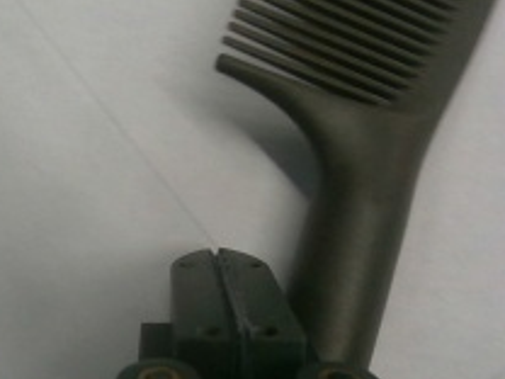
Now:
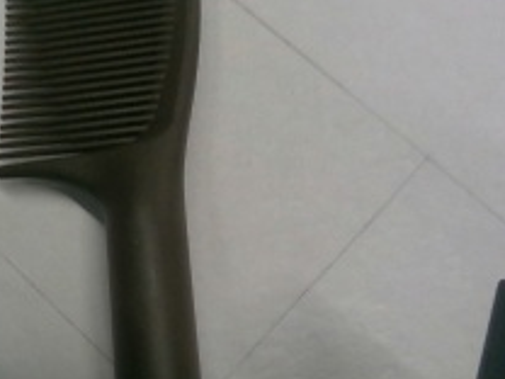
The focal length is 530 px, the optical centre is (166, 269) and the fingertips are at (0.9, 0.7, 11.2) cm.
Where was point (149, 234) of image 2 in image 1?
[364, 225]
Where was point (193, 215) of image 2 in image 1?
[416, 214]
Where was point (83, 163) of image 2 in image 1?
[318, 103]
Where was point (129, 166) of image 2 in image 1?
[368, 132]
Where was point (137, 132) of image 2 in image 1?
[391, 95]
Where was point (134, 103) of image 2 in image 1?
[400, 57]
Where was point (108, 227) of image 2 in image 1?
[312, 203]
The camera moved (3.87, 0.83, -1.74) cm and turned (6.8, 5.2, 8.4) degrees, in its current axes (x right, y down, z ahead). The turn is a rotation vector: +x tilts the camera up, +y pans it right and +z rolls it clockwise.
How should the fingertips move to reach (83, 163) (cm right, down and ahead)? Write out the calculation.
Match in image 1: (318, 103)
Lens distortion: small
Corrected for the turn = (318, 103) rotated by (-6.8, -5.2, -8.4) degrees = (244, 156)
Parallax in x = 244 - 83 = 161 px
Pixels from centre = 244 - 166 = 78 px
Depth = (focal length · move right - pixels from centre · move ahead) / parallax = (530 · 3.87 - 78 · (-1.74)) / 161 = (2051.1 - (-135.72)) / 161 = 2186.82 / 161 = 13.6 cm
Right of the camera = (x - centre x) · depth / focal length = (83 - 166) · 13.6 / 530 = -2.1 cm
Down from the camera = (y - centre y) · depth / focal length = (163 - 269) · 13.6 / 530 = -2.7 cm
Offset = (right, down, depth) - fingertips = (-2.1, -2.7, 13.6) - (0.9, 0.7, 11.2) = (-3.0, -3.4, 2.4) cm
Between the fingers? no
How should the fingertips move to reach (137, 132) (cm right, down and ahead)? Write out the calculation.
Match in image 1: (391, 95)
Lens distortion: small
Corrected for the turn = (391, 95) rotated by (-6.8, -5.2, -8.4) degrees = (309, 141)
Parallax in x = 309 - 137 = 172 px
Pixels from centre = 309 - 166 = 143 px
Depth = (focal length · move right - pixels from centre · move ahead) / parallax = (530 · 3.87 - 143 · (-1.74)) / 172 = (2051.1 - (-248.82)) / 172 = 2299.92 / 172 = 13.4 cm
Right of the camera = (x - centre x) · depth / focal length = (137 - 166) · 13.4 / 530 = -0.7 cm
Down from the camera = (y - centre y) · depth / focal length = (132 - 269) · 13.4 / 530 = -3.5 cm
Offset = (right, down, depth) - fingertips = (-0.7, -3.5, 13.4) - (0.9, 0.7, 11.2) = (-1.6, -4.2, 2.2) cm
Between the fingers? no
